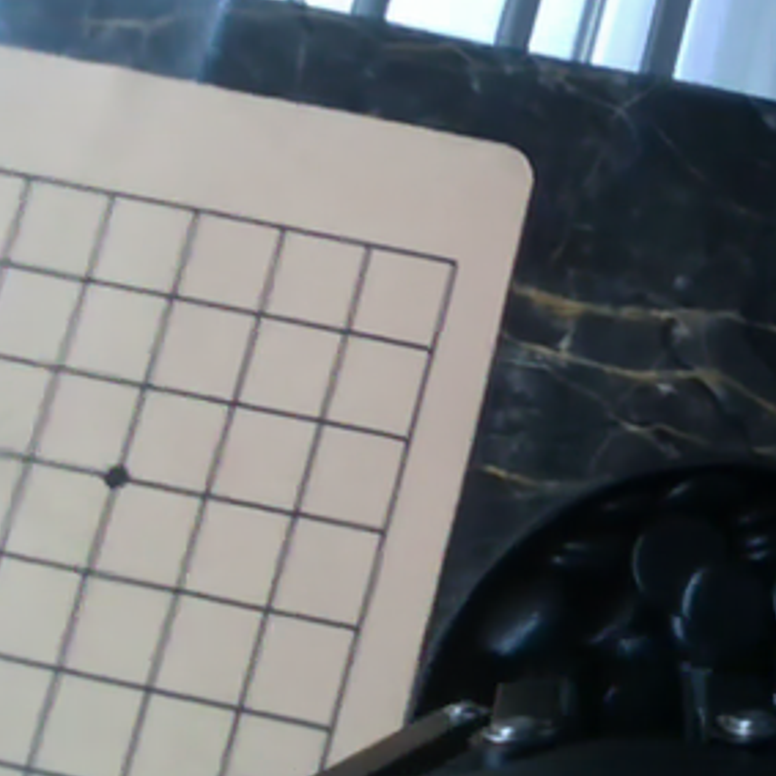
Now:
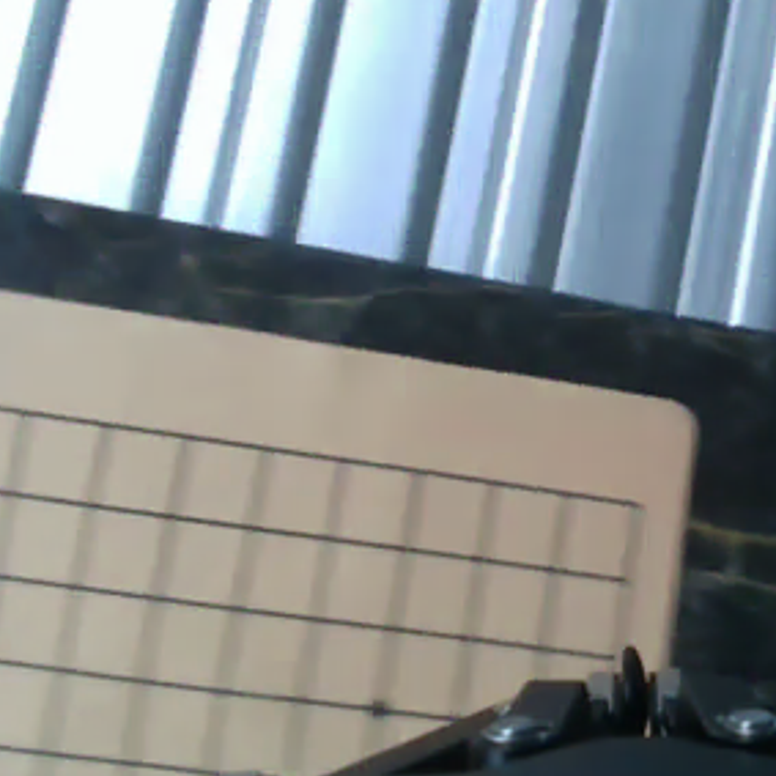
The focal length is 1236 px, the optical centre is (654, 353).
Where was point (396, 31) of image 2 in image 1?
out of view
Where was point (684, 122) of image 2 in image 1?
out of view
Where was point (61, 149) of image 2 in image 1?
out of view
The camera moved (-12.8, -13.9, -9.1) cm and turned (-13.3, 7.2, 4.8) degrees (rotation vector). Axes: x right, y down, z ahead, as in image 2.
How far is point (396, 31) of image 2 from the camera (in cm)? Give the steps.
Same point in image 1: out of view, so can't triangulate
Depth ~ 37.7 cm
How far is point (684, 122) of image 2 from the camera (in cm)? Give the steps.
Same point in image 1: out of view, so can't triangulate
Depth ~ 38.8 cm
